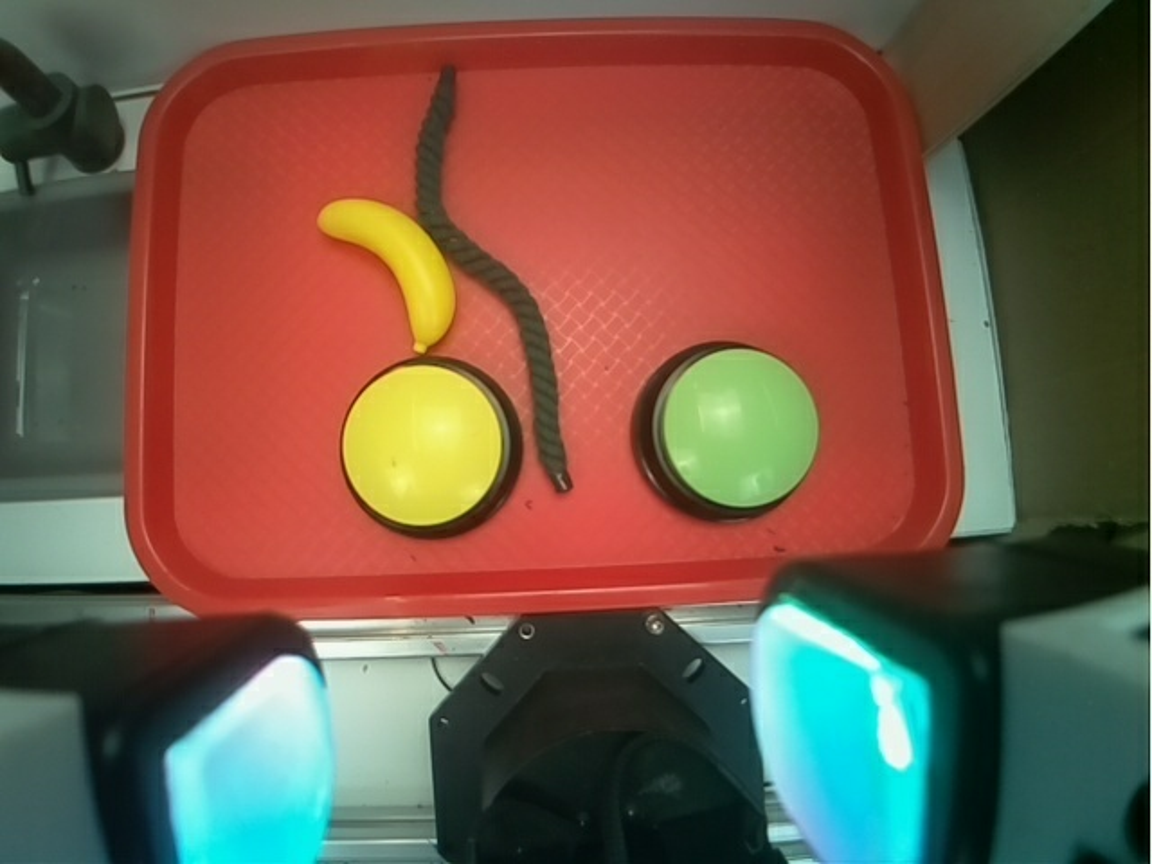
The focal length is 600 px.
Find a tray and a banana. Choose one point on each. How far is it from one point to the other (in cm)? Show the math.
Tray: pixel (197, 521), depth ≈ 29.9 cm
Banana: pixel (400, 261), depth ≈ 29.4 cm
Gap across the image ≈ 16.9 cm
Depth gap = 29.9 - 29.4 = 0.5 cm
Total distance = sqrt(gap across the image^2 + depth gap^2) = sqrt(16.9^2 + 0.5^2) = 16.9 cm
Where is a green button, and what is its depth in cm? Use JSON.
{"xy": [737, 429], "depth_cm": 27.4}
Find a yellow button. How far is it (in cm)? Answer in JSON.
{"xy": [431, 445], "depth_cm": 26.4}
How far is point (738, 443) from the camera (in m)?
0.27
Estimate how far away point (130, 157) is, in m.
0.33
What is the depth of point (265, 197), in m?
0.31
